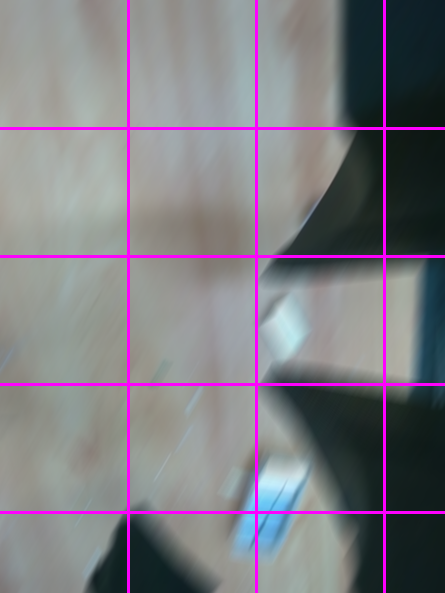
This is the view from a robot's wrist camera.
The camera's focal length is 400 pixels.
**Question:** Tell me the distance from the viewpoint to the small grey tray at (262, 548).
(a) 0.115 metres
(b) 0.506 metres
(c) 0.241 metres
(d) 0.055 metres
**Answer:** (c) 0.241 metres

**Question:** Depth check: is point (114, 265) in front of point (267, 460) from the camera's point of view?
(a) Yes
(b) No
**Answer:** (a) Yes

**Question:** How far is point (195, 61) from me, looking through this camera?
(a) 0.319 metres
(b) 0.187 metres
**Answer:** (b) 0.187 metres

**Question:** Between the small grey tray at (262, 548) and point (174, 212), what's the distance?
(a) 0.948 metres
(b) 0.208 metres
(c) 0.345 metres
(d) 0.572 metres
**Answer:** (b) 0.208 metres

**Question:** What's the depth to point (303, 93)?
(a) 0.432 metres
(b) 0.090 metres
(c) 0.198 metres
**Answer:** (c) 0.198 metres

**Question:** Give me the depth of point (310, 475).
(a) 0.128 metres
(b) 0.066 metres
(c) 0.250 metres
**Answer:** (c) 0.250 metres

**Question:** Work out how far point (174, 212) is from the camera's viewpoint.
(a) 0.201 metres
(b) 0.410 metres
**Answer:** (a) 0.201 metres

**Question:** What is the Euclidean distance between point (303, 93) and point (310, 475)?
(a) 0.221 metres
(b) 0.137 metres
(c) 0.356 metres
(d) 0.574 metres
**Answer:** (a) 0.221 metres

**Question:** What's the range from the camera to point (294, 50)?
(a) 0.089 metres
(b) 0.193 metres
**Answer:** (b) 0.193 metres

